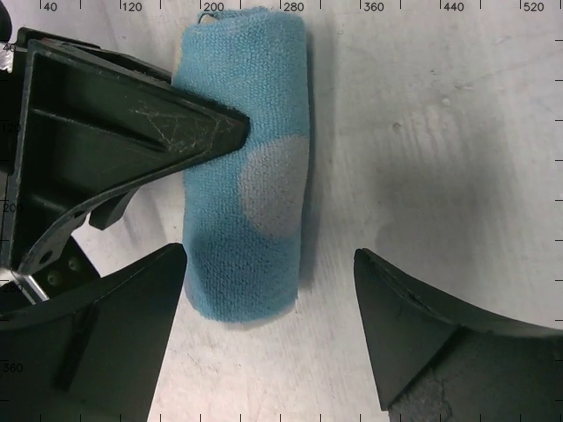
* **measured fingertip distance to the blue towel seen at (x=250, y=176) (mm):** 34
